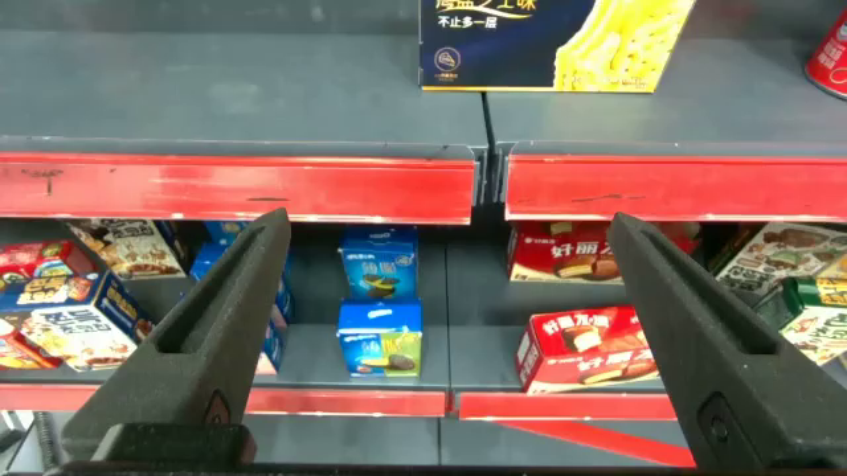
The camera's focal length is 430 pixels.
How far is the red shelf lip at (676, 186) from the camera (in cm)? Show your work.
True size ≈ 4.0 cm
Endpoints: (676, 156), (676, 219)
Size in pixels = 219 - 156 = 63 px
Distance from the camera = focal length * true size / size in pixels = 430 * 4.0 / 63 = 27.3 cm
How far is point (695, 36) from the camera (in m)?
0.348
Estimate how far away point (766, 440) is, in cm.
6.5
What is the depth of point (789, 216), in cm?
26.5
